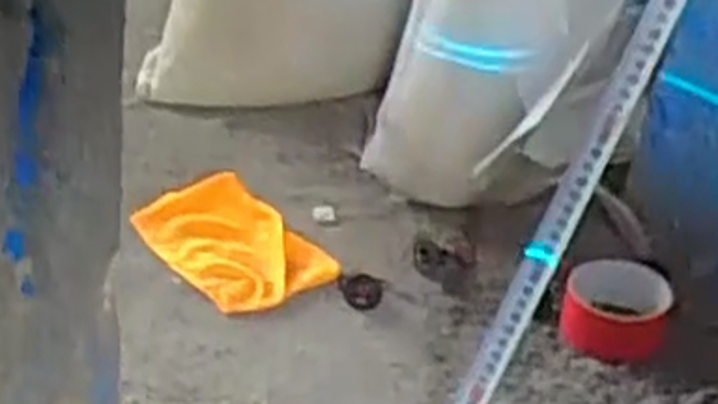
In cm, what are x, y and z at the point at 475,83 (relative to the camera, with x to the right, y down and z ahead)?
(9.4, -9.6, 105.5)

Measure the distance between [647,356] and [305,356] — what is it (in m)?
0.268

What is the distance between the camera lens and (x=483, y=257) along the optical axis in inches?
41.72

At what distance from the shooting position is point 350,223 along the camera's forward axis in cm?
110.5

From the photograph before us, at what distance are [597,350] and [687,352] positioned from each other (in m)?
0.069

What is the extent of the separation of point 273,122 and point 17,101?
986 millimetres

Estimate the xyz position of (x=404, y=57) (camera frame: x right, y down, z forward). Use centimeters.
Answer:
(3.6, -11.6, 103.0)

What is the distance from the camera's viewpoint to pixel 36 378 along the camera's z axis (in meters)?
0.246

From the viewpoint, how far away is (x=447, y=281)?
1.076 m

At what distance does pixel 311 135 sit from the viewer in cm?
116.8

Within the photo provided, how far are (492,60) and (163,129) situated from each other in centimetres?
31.2

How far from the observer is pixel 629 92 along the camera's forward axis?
0.787m

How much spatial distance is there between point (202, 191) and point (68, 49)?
2.832 ft

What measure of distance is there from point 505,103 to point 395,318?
0.206 m

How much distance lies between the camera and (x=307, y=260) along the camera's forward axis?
3.408ft

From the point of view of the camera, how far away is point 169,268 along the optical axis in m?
1.041

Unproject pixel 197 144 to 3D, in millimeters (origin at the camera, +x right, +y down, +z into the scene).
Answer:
(-149, -53, 1169)

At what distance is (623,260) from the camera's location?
3.415ft
